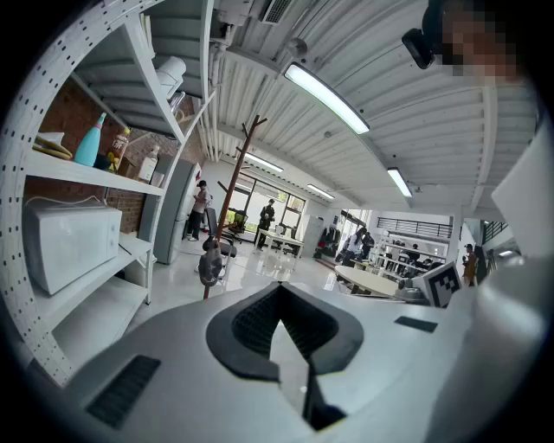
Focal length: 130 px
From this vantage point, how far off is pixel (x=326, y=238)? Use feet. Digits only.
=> 15.8
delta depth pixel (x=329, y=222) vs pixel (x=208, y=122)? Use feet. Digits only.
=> 9.6
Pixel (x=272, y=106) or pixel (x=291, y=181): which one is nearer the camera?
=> pixel (x=272, y=106)
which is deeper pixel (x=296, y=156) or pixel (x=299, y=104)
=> pixel (x=296, y=156)
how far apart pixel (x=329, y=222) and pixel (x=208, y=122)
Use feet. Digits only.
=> 16.1
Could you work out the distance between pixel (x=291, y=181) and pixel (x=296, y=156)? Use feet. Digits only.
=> 4.8
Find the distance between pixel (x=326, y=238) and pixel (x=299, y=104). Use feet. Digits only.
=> 14.3
